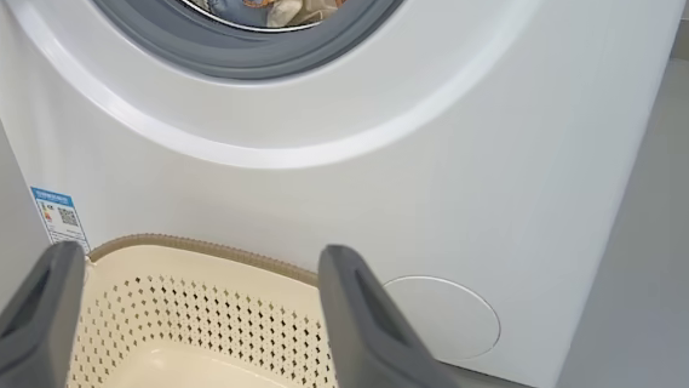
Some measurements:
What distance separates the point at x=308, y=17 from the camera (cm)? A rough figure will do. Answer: 53 centimeters
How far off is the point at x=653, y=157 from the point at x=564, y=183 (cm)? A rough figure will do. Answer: 51 centimeters
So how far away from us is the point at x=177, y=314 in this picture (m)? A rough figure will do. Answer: 0.59 meters
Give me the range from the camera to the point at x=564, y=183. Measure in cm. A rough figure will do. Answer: 44 centimeters
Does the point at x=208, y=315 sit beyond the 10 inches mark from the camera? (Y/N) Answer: Y
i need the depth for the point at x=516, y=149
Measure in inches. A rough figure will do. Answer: 17 inches
